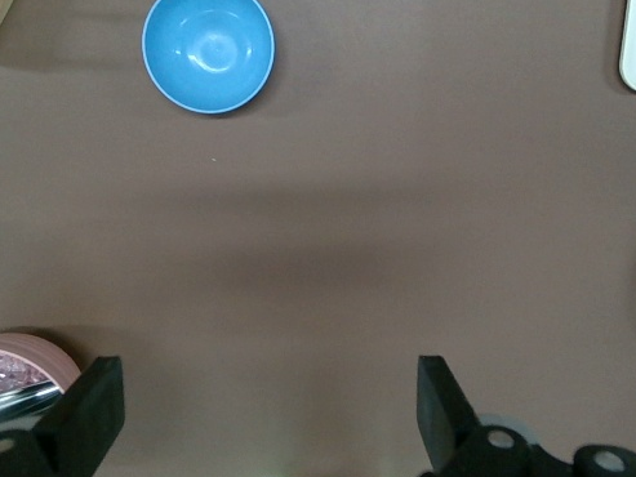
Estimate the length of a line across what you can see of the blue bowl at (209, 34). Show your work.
Real size ≈ 13.3 cm
Opposite edges: (142, 45), (274, 45)
Size in the image = 274 − 142 = 132 px
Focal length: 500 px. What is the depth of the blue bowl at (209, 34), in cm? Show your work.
Depth = focal length × real size ÷ size in the image = 500 × 13.3 ÷ 132 = 50.4 cm
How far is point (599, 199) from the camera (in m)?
0.586
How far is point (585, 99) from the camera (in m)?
0.563
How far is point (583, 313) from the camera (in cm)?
61.4
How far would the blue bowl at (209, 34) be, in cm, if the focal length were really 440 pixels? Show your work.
Depth = focal length × real size ÷ size in the image = 440 × 13.3 ÷ 132 = 44.3 cm
